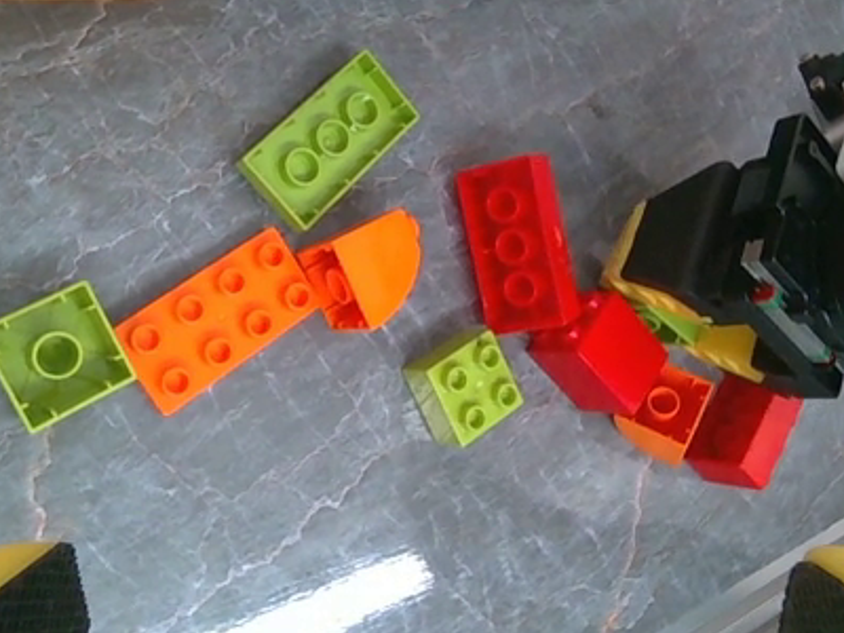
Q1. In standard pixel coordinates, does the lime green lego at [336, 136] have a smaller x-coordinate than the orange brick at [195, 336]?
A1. no

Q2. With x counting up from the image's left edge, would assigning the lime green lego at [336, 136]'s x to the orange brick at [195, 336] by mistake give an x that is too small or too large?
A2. too large

